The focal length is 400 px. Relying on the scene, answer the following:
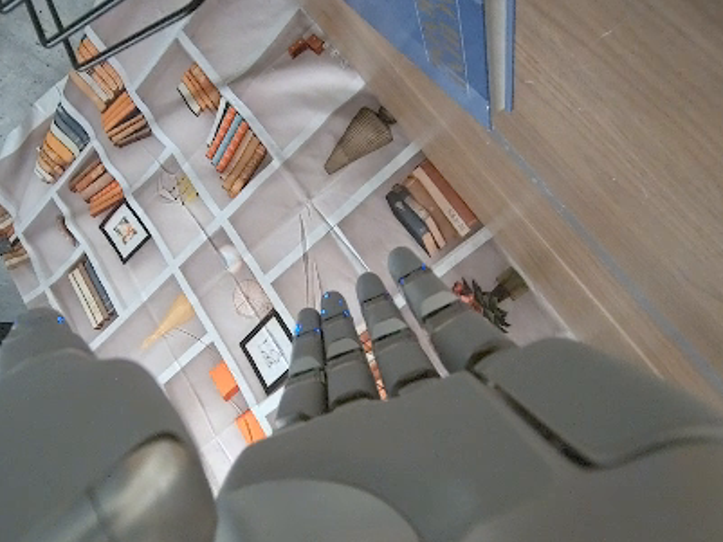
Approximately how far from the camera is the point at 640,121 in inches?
9.71

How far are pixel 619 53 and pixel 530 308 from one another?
45.9 centimetres

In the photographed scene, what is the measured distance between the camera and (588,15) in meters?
0.229

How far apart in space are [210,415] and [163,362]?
0.469 ft

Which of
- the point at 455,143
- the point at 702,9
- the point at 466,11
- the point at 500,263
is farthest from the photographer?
the point at 500,263

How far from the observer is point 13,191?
0.881 m

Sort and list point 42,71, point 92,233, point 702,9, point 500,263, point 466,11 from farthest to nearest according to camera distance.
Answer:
point 42,71, point 92,233, point 500,263, point 466,11, point 702,9

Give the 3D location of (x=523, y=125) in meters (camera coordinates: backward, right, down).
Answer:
(-0.357, 0.125, -0.106)

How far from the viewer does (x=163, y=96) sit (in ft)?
2.677

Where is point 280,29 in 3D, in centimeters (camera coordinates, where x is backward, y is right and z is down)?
(-76.0, -15.7, -41.0)

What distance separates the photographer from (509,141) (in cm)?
40.1

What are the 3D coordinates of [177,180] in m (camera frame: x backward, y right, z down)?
(-0.785, -0.380, -0.170)

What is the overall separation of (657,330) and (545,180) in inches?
6.13

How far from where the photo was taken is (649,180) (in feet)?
0.896

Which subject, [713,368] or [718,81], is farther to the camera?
[713,368]

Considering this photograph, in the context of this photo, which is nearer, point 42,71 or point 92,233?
point 92,233

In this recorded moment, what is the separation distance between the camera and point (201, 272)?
29.53 inches

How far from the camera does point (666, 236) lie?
29.7cm

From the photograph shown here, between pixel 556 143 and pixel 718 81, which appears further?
pixel 556 143

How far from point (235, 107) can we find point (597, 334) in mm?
679

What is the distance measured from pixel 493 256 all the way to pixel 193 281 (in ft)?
1.761

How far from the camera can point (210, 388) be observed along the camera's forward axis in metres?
0.719

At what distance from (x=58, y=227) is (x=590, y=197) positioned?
102.7cm
